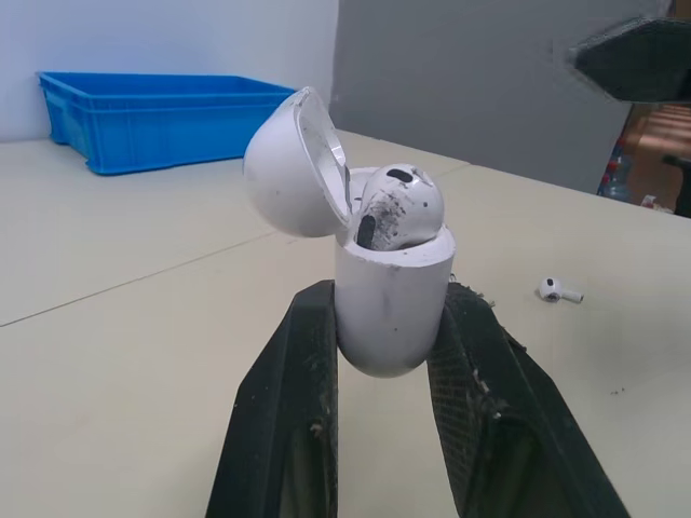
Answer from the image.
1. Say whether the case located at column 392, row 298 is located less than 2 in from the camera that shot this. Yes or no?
no
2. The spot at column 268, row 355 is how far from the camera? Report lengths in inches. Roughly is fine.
about 3 in
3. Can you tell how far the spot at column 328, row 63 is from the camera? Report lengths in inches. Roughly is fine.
about 33 in
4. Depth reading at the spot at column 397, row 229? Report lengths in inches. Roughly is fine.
about 3 in
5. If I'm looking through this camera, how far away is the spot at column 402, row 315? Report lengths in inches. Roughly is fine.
about 3 in
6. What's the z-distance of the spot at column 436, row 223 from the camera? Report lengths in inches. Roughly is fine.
about 3 in
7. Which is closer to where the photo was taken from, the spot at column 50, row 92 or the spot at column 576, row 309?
the spot at column 576, row 309
